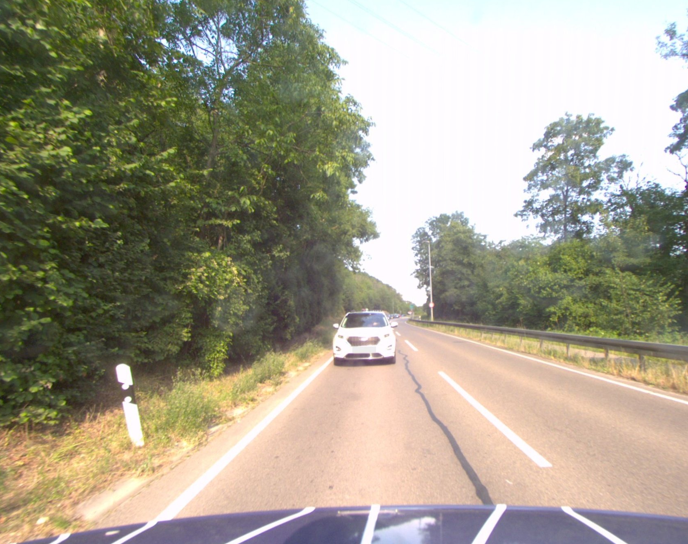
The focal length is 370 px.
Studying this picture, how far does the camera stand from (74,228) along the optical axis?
5486 millimetres

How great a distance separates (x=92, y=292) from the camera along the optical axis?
224 inches

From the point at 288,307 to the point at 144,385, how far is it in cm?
662

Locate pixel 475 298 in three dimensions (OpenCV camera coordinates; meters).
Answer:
(14.70, 2.96, 39.81)

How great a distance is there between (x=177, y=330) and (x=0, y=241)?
10.4 ft

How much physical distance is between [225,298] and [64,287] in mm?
4132

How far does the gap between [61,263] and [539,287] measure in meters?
23.5

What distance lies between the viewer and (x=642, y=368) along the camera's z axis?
792cm

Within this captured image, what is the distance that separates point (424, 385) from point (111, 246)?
650 cm

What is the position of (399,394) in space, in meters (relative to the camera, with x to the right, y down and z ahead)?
(1.19, 2.53, 7.37)

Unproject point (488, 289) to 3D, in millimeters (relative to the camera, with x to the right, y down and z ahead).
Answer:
(15739, 1935, 38959)

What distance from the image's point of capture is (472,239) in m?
44.2

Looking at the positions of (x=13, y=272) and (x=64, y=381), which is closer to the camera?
(x=13, y=272)

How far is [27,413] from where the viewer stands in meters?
4.77

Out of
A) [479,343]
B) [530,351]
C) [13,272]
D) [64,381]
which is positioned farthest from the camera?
[479,343]

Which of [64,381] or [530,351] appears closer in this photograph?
[64,381]

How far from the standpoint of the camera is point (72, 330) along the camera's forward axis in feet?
17.7

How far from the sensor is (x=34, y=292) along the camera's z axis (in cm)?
466

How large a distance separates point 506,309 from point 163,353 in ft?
96.6

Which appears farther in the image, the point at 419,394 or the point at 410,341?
the point at 410,341

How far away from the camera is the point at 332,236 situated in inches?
671

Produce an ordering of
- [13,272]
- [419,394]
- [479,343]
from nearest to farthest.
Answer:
[13,272] < [419,394] < [479,343]

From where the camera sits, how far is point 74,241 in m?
5.36
